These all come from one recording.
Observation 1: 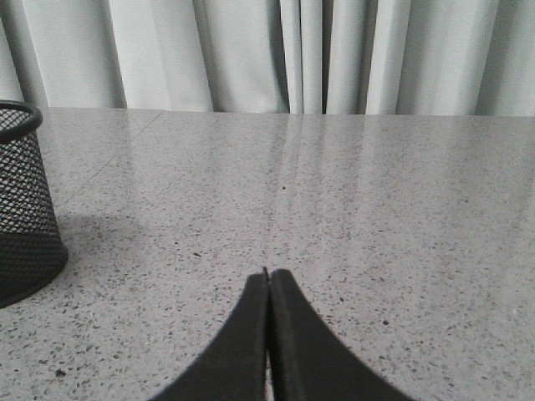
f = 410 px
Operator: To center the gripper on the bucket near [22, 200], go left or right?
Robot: left
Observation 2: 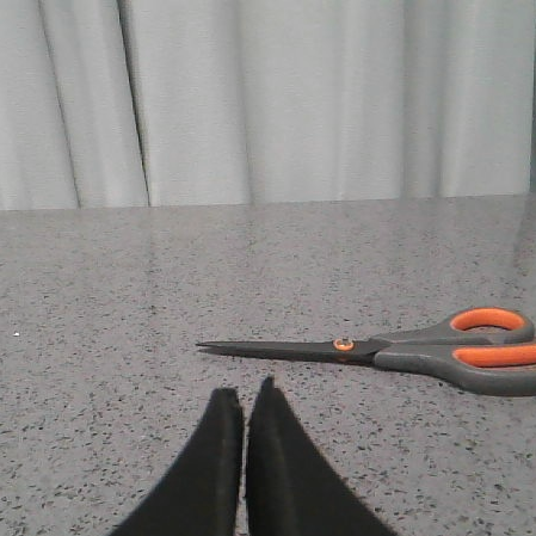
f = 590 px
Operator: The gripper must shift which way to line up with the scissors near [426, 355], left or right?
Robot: right
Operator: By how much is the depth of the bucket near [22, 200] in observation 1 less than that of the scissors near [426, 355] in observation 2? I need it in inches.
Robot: 3.1 inches
